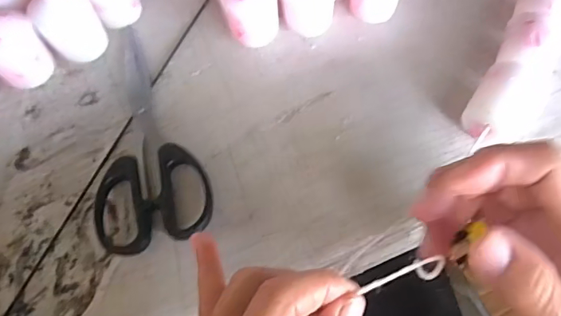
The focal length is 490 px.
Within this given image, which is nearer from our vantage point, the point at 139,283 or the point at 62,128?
the point at 139,283

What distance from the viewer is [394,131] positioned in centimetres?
30.9

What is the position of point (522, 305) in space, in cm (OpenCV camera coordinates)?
(9.0, 5.4, 17.6)

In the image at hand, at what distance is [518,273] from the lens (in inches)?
6.96

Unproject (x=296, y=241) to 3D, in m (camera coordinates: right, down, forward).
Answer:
(0.010, 0.048, 0.287)

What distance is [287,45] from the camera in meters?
0.351

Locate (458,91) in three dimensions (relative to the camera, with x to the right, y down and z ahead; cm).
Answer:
(12.1, -4.5, 31.8)

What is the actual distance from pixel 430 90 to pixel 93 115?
23.0 cm

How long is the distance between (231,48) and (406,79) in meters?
0.127

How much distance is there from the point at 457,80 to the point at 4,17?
0.986ft

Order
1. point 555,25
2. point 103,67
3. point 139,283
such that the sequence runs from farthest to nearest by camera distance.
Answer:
point 103,67 > point 555,25 > point 139,283

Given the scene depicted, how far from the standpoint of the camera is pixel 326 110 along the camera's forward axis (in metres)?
0.321

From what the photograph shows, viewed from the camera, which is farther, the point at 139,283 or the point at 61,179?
the point at 61,179

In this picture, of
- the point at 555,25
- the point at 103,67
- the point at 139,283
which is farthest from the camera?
the point at 103,67

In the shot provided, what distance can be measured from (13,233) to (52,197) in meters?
0.029

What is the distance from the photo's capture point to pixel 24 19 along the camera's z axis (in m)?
0.326

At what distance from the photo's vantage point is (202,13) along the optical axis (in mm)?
370

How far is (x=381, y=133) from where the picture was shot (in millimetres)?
309

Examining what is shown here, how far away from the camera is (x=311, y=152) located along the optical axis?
309mm

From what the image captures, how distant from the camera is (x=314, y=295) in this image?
0.192 metres

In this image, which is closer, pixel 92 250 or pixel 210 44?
pixel 92 250

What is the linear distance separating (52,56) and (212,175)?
0.154 m

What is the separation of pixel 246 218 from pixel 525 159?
0.162 metres
